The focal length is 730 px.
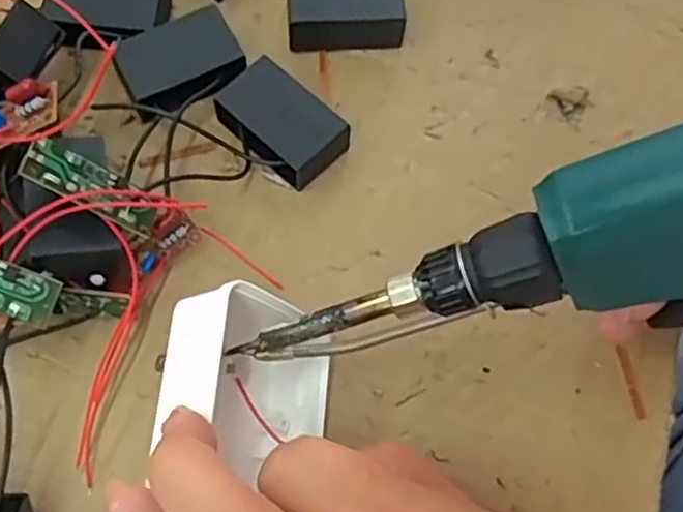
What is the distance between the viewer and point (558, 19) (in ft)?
1.07

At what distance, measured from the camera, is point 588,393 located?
259 mm

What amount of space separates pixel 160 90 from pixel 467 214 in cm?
12.9

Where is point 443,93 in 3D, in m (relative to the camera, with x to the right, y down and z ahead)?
(0.042, -0.067, 0.310)

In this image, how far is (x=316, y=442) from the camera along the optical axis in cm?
18.4

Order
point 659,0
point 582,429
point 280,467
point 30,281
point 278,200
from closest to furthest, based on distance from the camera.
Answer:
point 280,467 < point 30,281 < point 582,429 < point 278,200 < point 659,0

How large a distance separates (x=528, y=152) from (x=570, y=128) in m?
0.02

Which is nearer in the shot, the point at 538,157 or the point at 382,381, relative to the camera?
the point at 382,381

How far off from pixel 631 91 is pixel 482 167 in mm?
75

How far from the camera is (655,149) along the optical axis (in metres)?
0.18

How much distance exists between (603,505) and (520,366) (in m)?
0.05

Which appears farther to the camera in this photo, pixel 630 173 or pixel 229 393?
pixel 229 393

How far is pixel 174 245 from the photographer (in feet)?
0.86

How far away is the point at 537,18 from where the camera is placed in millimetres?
326

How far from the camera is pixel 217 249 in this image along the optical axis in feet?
0.90

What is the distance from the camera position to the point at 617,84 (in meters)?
0.32

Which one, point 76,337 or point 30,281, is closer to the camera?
point 30,281

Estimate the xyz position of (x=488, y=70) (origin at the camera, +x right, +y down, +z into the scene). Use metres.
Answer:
(0.062, -0.077, 0.315)

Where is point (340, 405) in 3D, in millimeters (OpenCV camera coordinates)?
(0, 53, 252)

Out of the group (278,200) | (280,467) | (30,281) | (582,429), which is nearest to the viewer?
(280,467)

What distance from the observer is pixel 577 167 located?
0.615 ft

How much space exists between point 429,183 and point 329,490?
0.496 ft

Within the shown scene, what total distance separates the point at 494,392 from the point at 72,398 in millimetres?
149
